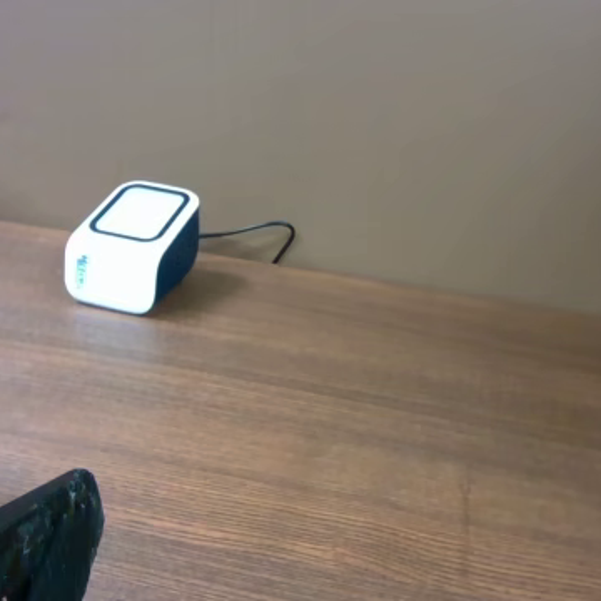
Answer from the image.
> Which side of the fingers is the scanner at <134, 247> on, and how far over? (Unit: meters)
left: 0.203 m
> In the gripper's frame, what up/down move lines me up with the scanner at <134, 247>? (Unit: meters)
down: 0.085 m
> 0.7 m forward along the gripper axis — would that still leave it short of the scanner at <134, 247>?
nope
